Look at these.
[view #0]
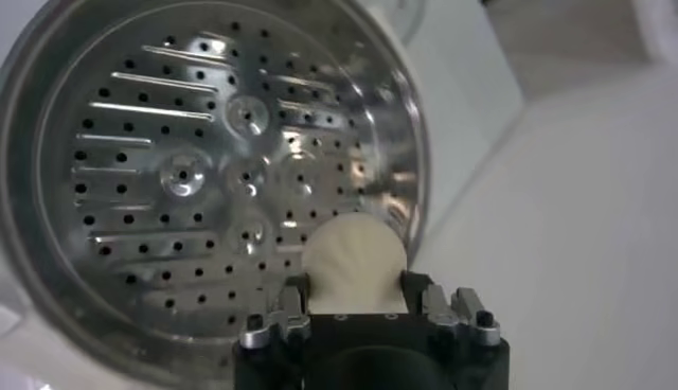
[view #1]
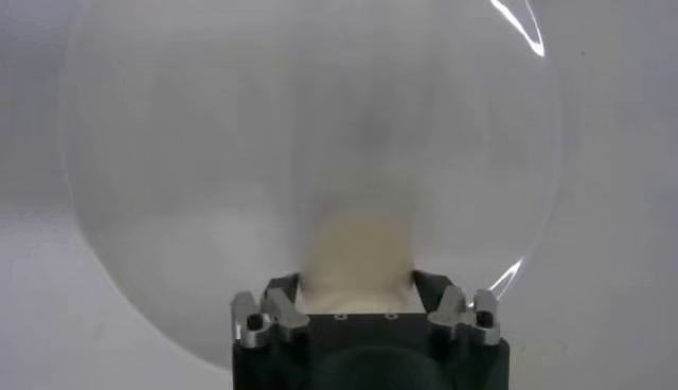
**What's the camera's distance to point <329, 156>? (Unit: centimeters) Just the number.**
23.3

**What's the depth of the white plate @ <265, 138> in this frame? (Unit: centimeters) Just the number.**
22.1

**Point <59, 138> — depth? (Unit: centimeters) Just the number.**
20.0

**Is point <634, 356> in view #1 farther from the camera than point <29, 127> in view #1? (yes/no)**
yes

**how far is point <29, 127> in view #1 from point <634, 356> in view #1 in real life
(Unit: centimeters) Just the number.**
51.3

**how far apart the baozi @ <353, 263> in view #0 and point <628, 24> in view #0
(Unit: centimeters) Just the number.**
73.6

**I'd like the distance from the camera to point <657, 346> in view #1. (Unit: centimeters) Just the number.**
33.6

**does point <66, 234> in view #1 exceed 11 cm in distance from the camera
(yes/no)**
yes

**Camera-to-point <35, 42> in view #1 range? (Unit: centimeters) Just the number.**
19.2

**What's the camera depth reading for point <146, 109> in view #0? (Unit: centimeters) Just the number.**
26.2

